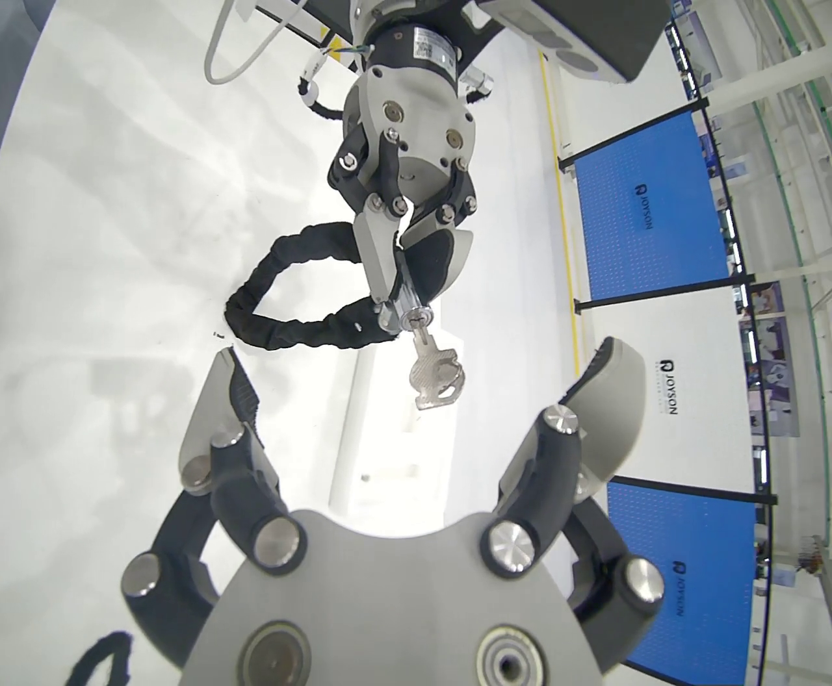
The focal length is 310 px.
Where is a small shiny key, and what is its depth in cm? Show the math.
Position in the image: (437, 375)
Edge pixels: (412, 368), (462, 368)
Apparent size = 462 - 412 = 50 px
Real size ~ 2.5 cm
Distance from the camera = focal length * real size / apparent size = 310 * 2.5 / 50 = 15.5 cm
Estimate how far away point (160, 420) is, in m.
0.311
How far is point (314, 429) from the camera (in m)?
0.424
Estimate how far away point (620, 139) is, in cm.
294.3
